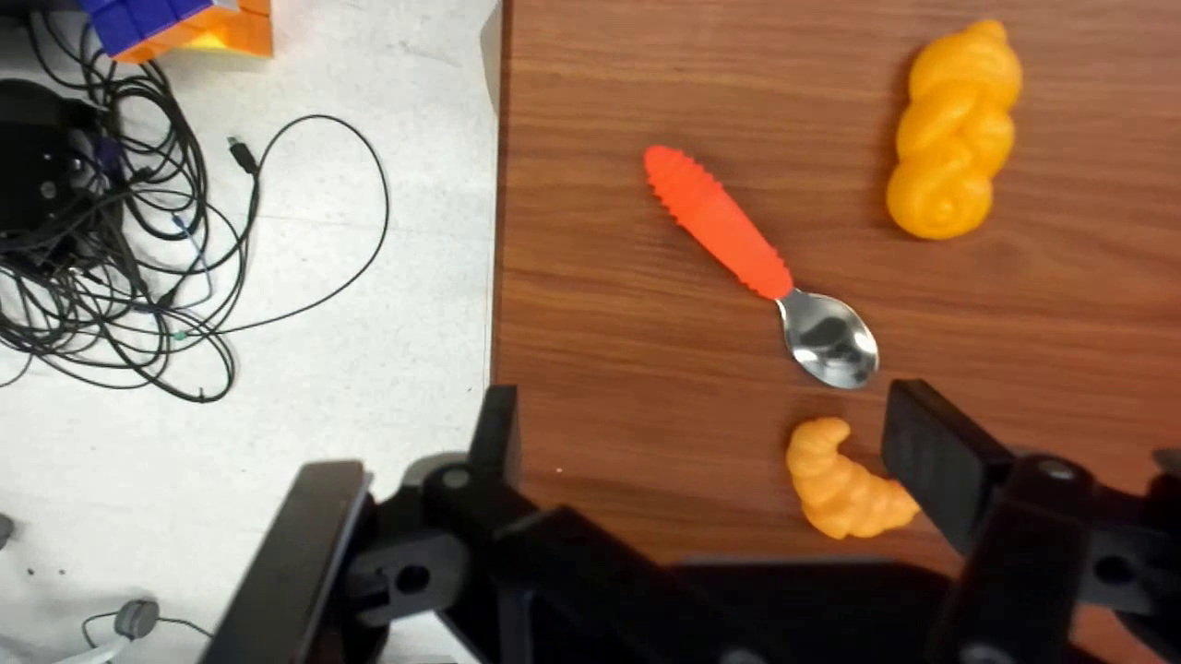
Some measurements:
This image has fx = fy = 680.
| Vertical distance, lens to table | 30.0cm. |
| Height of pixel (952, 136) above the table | 2.2cm. |
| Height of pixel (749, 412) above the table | 0.0cm. |
